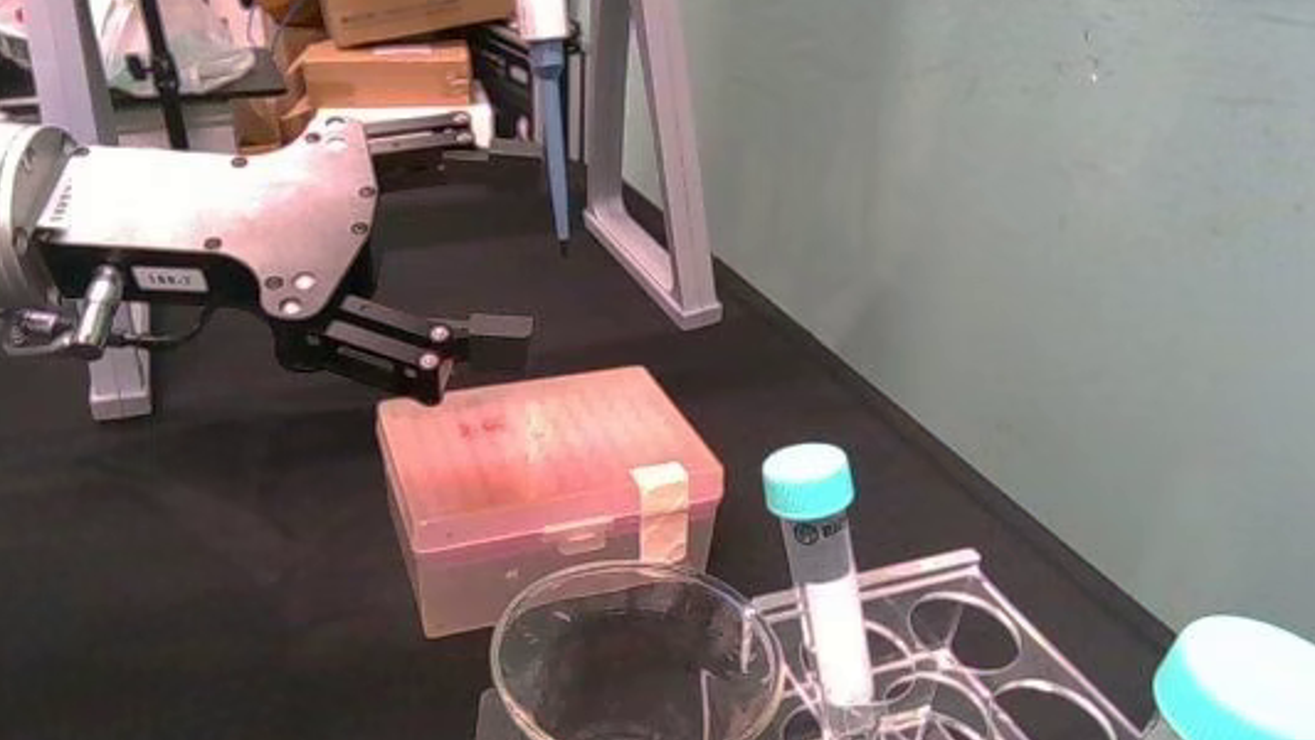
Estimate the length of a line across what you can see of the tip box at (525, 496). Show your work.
Actual size ≈ 12.0 cm
Edges: (396, 523), (717, 457)
Size in pixels = √((717 − 396)² + (523 − 457)²) = 328 px
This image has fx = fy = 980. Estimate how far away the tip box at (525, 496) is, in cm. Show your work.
Distance = focal length × actual size / size in pixels = 980 × 12.0 / 328 = 35.9 cm
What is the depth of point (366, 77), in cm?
170.0
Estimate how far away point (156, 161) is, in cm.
29.6
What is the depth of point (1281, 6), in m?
0.627
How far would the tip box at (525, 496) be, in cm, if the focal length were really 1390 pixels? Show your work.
Distance = focal length × actual size / size in pixels = 1390 × 12.0 / 328 = 50.9 cm
